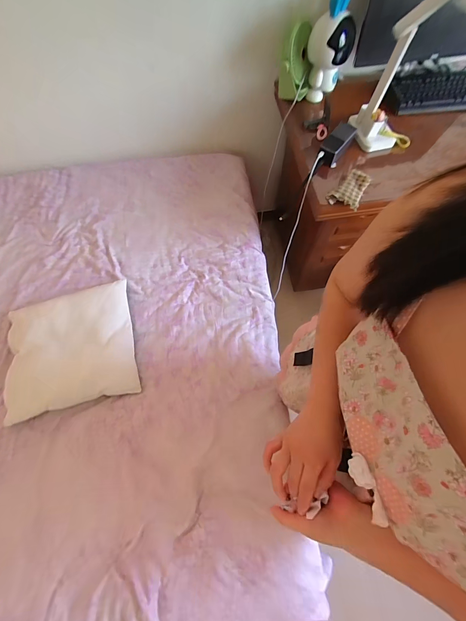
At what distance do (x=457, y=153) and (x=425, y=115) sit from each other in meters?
0.154

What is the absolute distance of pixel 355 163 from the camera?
0.830 meters

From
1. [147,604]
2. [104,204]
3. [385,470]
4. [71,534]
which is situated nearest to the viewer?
[385,470]

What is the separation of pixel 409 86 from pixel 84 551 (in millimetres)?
1565

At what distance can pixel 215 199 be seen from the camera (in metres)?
1.142

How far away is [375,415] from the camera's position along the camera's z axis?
300 millimetres

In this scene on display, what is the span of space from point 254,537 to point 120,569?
0.321 meters

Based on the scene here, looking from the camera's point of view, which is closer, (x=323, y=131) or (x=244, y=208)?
(x=323, y=131)

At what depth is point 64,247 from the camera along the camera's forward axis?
110.1cm

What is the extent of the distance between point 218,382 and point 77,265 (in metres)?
0.663

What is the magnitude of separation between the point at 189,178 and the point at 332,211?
65.7cm

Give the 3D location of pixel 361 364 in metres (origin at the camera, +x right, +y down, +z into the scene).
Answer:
(0.143, 0.059, 0.317)

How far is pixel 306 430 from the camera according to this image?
42.1cm

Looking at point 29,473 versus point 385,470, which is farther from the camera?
point 29,473

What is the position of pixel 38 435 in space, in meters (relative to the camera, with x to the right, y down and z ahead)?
(-0.534, 0.340, 0.840)

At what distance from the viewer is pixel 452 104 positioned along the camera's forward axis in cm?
83.7

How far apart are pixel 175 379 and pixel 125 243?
0.550 metres

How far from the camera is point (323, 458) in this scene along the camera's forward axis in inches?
15.69

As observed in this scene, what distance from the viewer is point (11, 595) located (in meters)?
0.724

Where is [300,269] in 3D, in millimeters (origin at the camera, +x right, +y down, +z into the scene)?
(307, -188, 1294)

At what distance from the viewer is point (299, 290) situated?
1.391 metres

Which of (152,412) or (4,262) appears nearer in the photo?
(152,412)

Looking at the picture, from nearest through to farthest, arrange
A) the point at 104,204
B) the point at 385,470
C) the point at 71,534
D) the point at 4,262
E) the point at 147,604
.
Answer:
the point at 385,470
the point at 147,604
the point at 71,534
the point at 4,262
the point at 104,204
